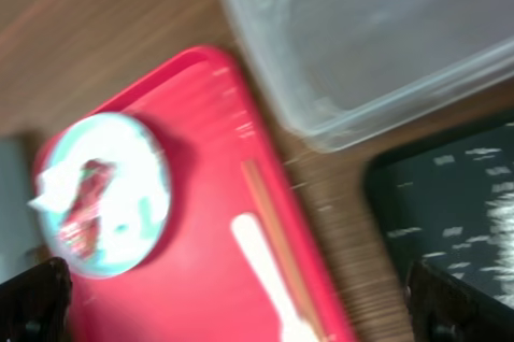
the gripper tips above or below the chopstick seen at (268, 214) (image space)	below
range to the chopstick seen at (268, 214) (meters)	0.338
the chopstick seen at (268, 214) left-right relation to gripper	right
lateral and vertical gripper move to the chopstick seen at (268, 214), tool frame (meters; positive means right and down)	0.028, 0.128
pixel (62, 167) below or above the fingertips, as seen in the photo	above
